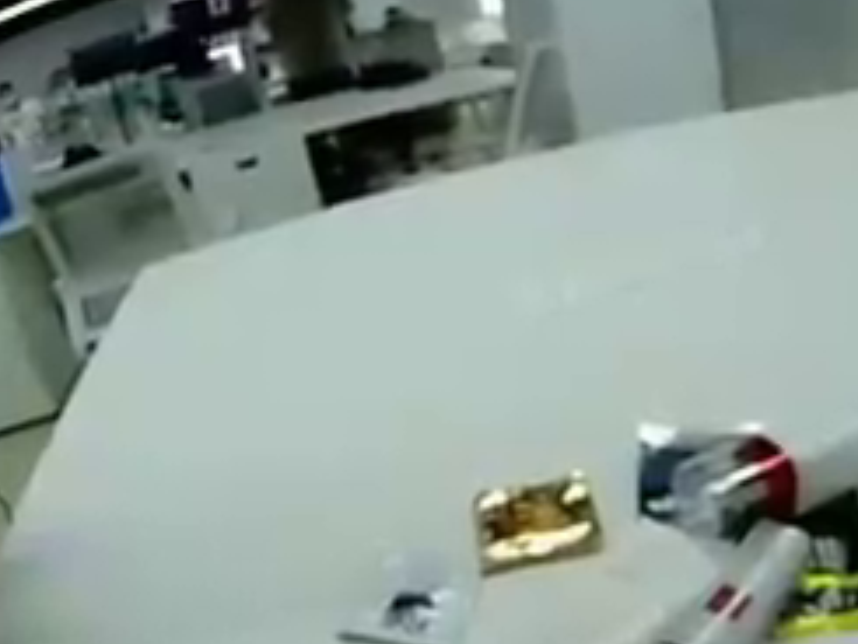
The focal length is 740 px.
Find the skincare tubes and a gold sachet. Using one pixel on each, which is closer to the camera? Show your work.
Skincare tubes: pixel (677, 617), depth ≈ 27.9 cm
Gold sachet: pixel (537, 519), depth ≈ 39.4 cm
Compare the depths: 27.9 < 39.4
Answer: skincare tubes
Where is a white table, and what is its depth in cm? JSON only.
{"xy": [432, 337], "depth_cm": 62.9}
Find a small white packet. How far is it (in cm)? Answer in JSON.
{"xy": [411, 603], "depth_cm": 35.1}
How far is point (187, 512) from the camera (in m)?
0.455
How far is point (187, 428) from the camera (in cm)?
56.0
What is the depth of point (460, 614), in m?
0.340
